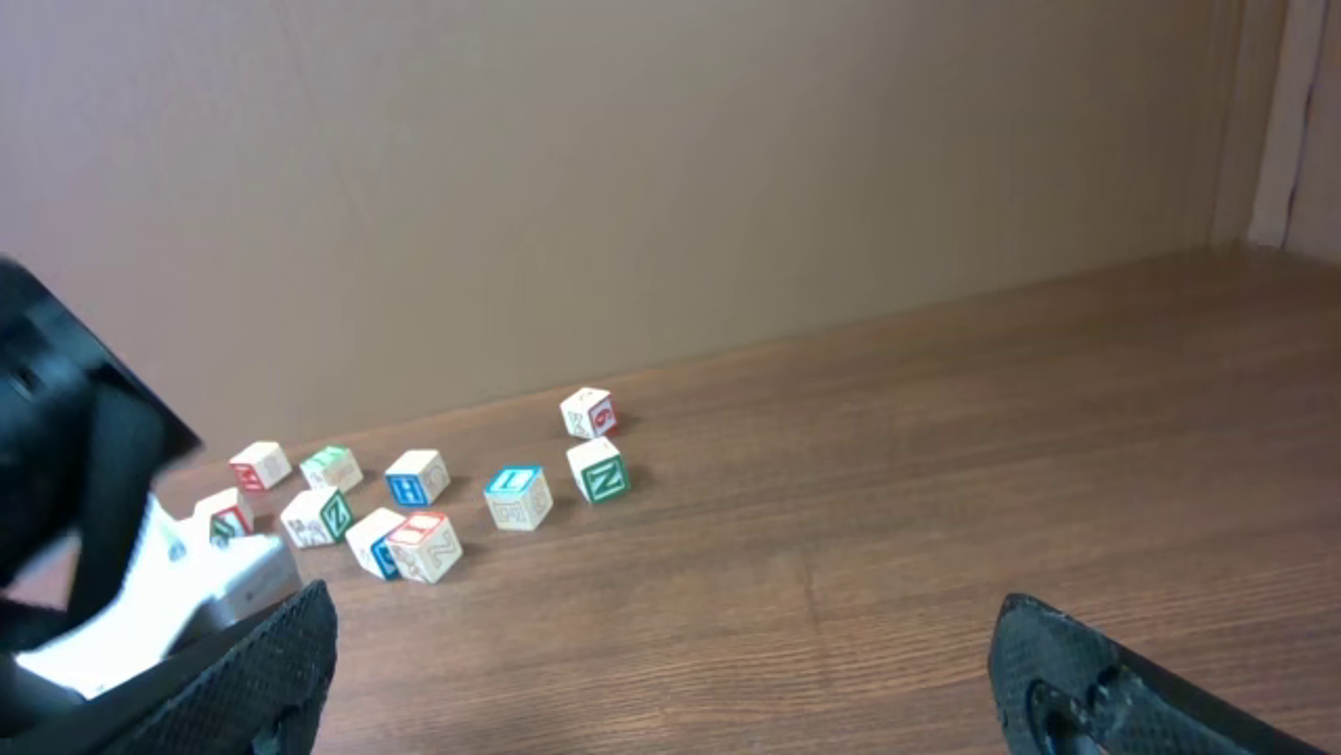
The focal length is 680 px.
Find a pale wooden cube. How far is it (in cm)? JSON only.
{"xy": [426, 546], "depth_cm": 41.2}
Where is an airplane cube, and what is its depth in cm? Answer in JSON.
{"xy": [415, 475], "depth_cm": 48.8}
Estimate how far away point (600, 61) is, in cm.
53.9
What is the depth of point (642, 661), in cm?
32.8
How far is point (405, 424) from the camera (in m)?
0.643
